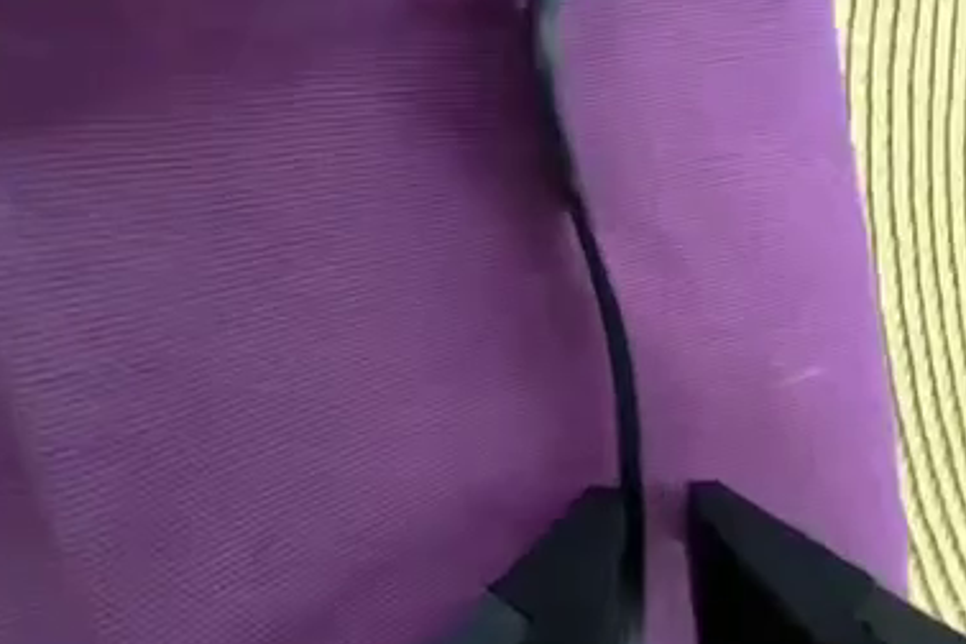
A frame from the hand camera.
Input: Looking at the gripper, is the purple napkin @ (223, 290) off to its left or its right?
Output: Left
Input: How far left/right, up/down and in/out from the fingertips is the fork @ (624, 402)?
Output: 0.005 metres to the left; 0.014 metres up; 0.007 metres forward
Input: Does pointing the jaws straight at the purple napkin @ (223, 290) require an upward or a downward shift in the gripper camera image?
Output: Up
